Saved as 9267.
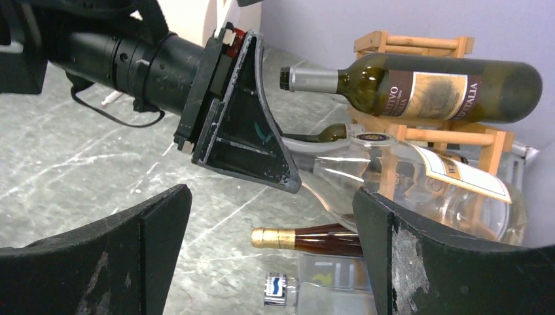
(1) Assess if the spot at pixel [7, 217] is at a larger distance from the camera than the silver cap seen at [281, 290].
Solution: Yes
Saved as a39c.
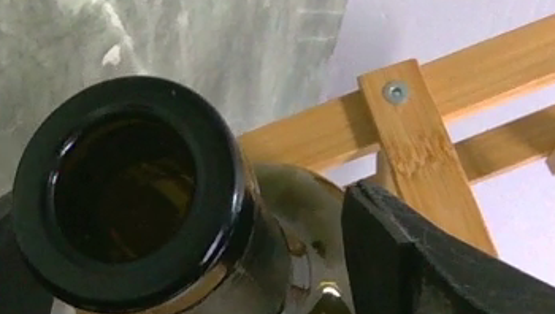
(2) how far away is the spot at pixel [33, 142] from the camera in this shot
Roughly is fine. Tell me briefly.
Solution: Its depth is about 9 cm.
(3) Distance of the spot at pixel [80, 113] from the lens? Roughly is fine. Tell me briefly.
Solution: Roughly 9 cm.
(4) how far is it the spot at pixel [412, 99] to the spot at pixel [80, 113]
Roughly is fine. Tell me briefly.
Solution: 15 cm or so.
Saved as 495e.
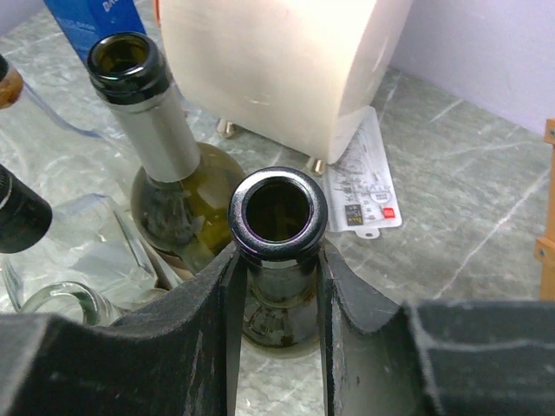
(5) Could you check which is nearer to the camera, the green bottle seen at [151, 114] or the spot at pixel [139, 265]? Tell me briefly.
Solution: I'd say the green bottle seen at [151, 114].
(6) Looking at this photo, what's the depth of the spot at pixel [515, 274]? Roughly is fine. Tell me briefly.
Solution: Its depth is about 39 cm.
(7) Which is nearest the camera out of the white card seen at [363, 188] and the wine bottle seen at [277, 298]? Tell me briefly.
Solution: Pretty sure it's the wine bottle.
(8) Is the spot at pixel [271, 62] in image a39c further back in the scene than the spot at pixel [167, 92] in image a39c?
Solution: Yes
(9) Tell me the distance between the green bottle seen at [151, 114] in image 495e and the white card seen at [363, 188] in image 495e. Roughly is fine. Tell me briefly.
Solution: They're about 32 cm apart.
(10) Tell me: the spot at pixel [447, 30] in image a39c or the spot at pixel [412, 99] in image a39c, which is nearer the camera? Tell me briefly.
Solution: The nearer one is the spot at pixel [412, 99] in image a39c.
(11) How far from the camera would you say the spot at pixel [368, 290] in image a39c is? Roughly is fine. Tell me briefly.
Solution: The spot at pixel [368, 290] in image a39c sits about 12 cm away.
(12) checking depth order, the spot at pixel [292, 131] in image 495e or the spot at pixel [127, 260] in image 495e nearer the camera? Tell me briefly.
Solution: I'd say the spot at pixel [127, 260] in image 495e.
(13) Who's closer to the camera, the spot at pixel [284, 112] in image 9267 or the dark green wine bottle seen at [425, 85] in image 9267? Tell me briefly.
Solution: I'd say the dark green wine bottle seen at [425, 85] in image 9267.
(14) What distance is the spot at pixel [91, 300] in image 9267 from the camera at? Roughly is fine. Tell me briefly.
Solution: Roughly 7 cm.
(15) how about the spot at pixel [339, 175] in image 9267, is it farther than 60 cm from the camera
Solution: No
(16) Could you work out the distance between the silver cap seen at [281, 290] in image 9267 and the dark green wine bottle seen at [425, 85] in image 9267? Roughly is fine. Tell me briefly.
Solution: Just about 26 cm.
